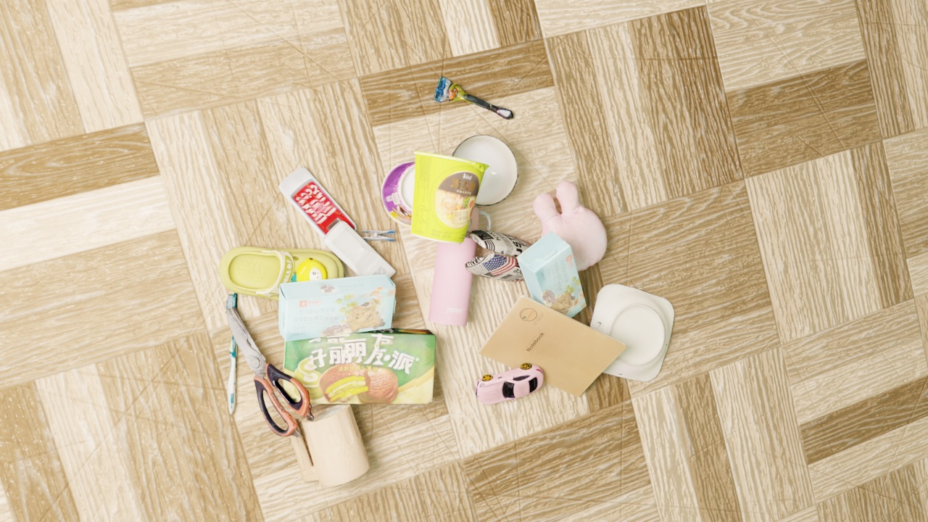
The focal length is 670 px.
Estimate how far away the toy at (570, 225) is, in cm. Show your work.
Opposite edges: (544, 192), (596, 263)
Real size across the line of sight ≈ 15.2 cm
Size in pixels = sqrt((596 - 544)^2 + (263 - 192)^2) = 88 px
Distance = focal length * real size / size in pixels = 670 * 15.2 / 88 = 115.7 cm
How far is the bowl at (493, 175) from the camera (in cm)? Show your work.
Opposite edges: (473, 135), (504, 199)
Real size across the line of sight ≈ 11.7 cm
Size in pixels = sqrt((504 - 473)^2 + (199 - 135)^2) = 71 px
Distance = focal length * real size / size in pixels = 670 * 11.7 / 71 = 110.4 cm
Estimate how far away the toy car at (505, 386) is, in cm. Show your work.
Opposite edges: (476, 394), (543, 374)
Real size across the line of sight ≈ 12.1 cm
Size in pixels = sqrt((543 - 476)^2 + (394 - 374)^2) = 70 px
Distance = focal length * real size / size in pixels = 670 * 12.1 / 70 = 115.8 cm
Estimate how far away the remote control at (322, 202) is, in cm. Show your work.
Opposite edges: (300, 167), (354, 229)
Real size across the line of sight ≈ 13.2 cm
Size in pixels = sqrt((354 - 300)^2 + (229 - 167)^2) = 82 px
Distance = focal length * real size / size in pixels = 670 * 13.2 / 82 = 107.9 cm
